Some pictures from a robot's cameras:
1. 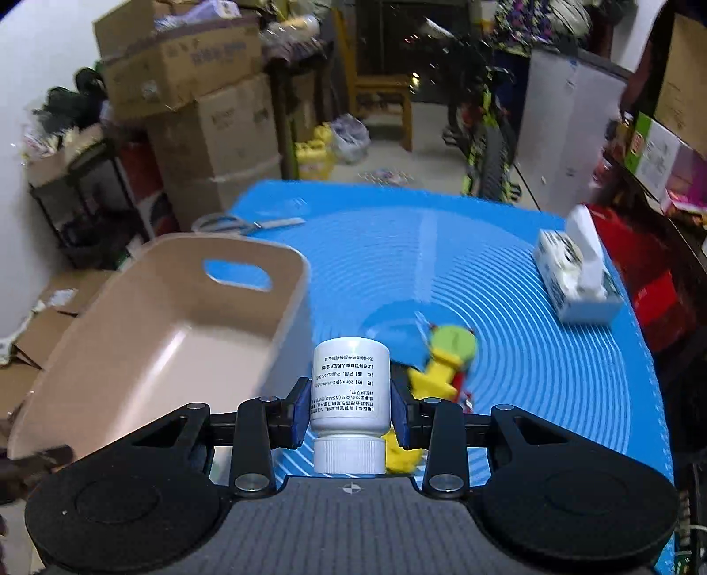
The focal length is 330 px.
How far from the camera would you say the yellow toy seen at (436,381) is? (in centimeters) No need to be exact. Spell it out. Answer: twenty-seven centimetres
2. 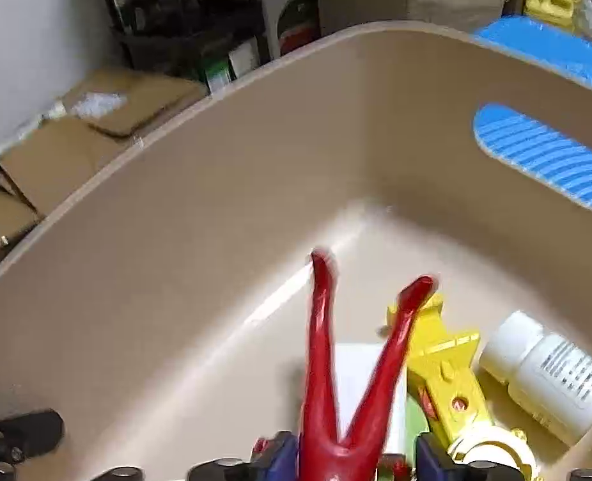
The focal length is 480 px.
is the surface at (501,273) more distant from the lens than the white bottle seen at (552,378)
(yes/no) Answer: yes
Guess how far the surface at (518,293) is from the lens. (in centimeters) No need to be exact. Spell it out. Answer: twenty-five centimetres
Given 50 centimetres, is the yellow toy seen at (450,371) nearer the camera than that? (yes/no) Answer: yes
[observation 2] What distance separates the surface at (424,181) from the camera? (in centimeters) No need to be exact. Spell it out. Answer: twenty-seven centimetres
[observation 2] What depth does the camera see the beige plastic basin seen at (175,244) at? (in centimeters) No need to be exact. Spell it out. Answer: twenty-one centimetres
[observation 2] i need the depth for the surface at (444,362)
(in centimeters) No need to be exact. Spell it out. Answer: twenty centimetres
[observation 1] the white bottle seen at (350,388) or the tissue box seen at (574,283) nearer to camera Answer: the white bottle
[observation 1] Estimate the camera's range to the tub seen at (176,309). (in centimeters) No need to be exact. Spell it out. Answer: thirty-six centimetres
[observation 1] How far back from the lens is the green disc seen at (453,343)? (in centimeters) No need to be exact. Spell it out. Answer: thirty-one centimetres
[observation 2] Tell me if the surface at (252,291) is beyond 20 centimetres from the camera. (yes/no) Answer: yes
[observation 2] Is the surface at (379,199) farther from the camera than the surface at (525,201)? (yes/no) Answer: yes
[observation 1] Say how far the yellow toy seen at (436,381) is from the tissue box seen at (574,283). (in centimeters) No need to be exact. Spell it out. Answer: twenty-three centimetres
